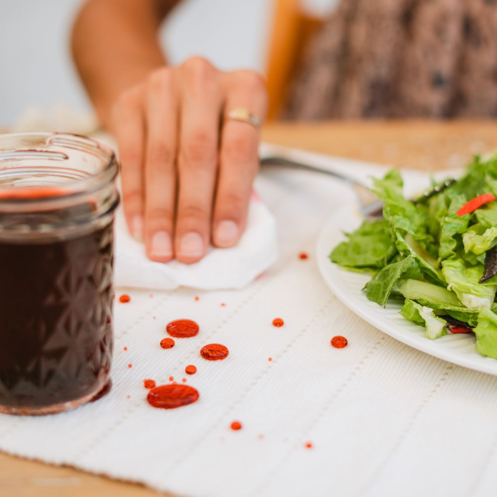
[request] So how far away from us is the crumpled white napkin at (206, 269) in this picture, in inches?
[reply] about 16.1 inches
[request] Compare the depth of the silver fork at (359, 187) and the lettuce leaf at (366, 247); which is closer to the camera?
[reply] the lettuce leaf
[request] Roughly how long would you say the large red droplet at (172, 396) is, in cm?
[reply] about 1.8 centimetres
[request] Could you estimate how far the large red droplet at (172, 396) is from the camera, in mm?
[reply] about 334 millimetres
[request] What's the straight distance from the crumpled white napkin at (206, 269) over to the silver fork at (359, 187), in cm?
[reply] about 11.5 centimetres
